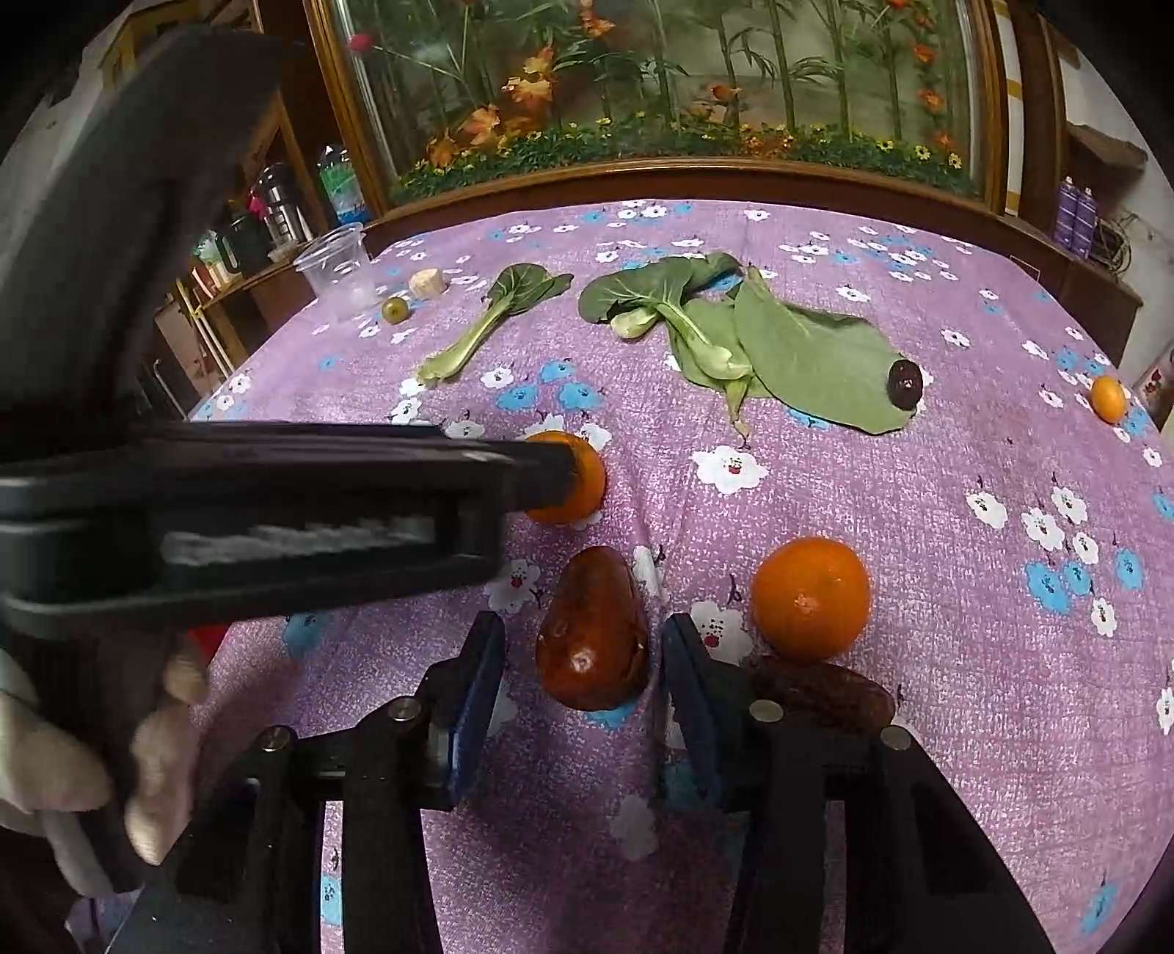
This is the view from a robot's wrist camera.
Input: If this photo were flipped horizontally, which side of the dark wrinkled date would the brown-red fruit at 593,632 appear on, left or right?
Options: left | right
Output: right
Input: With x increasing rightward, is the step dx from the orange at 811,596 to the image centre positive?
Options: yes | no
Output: no
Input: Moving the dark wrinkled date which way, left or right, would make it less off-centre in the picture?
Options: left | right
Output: left
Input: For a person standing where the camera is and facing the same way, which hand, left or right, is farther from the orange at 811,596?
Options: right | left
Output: left
